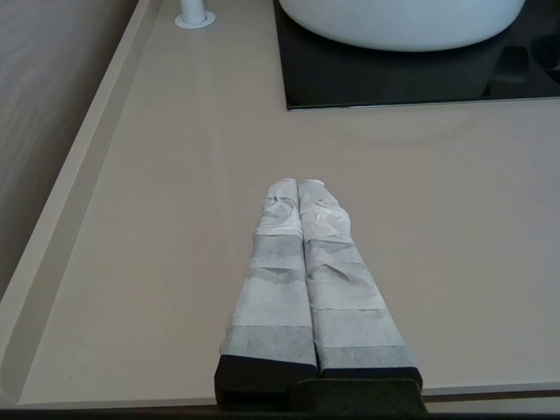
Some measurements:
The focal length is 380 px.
### Quick one: depth of the raised lip @ x=61, y=205 in centimeters? Just the number.
27.8

### Quick one: depth of the spot at pixel x=392, y=283 in centimeters? Just the number.
26.9

### Quick one: depth of the spot at pixel x=79, y=60 in centimeters? Just the number.
41.0

### Quick one: depth of the spot at pixel x=398, y=276 in centimeters? Just the number.
27.2

### Quick one: depth of the spot at pixel x=39, y=259 in centimeters? Just the number.
24.7

